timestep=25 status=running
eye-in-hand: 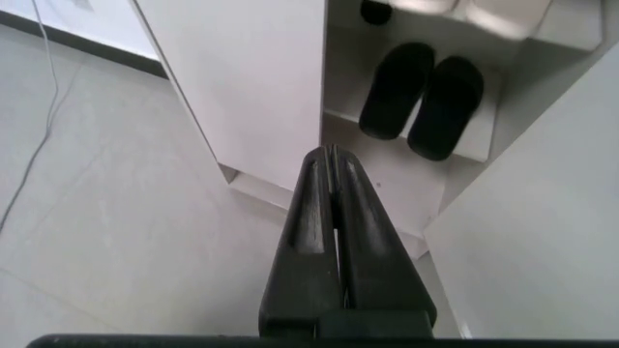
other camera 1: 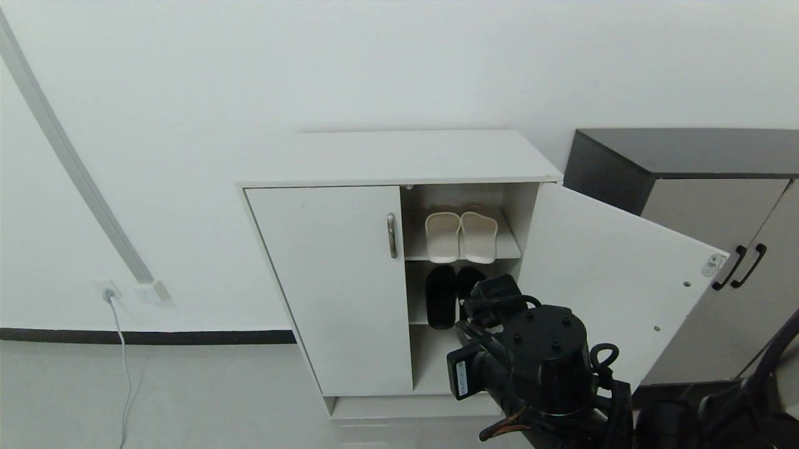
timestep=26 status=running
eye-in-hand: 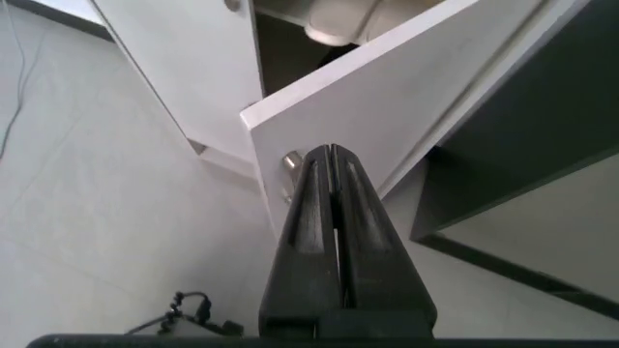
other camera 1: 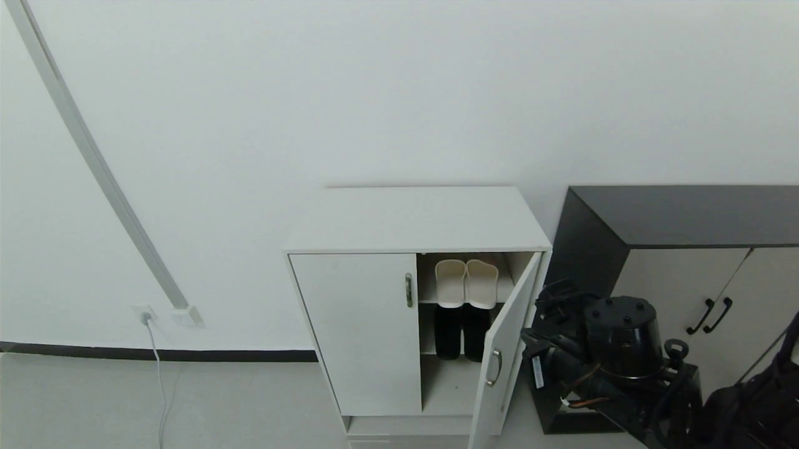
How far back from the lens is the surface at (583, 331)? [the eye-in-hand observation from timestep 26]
31.8 inches
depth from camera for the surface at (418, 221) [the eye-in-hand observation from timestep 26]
35.6 inches
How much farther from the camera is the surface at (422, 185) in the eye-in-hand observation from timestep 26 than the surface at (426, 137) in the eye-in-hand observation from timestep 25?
21.3 inches
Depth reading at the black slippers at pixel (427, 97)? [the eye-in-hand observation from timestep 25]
18.0 inches
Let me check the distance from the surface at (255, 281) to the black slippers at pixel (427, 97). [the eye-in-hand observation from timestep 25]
20.4 inches
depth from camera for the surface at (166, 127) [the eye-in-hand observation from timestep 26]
36.5 inches
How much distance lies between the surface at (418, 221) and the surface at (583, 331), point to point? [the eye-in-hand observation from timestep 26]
19.2 inches
